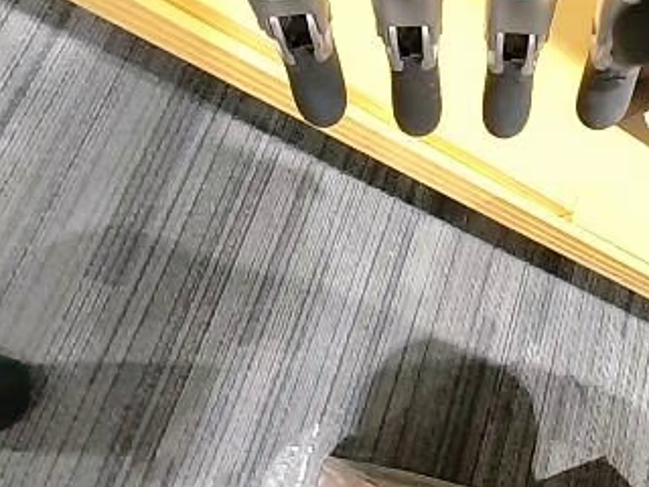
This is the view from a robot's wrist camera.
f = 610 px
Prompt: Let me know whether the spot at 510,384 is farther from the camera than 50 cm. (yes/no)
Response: yes

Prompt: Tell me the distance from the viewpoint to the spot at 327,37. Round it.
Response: 14 cm

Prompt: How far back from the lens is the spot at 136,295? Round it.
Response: 55 cm

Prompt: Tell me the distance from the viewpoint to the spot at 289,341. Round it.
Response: 58 cm

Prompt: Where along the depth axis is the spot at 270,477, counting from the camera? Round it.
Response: 56 cm

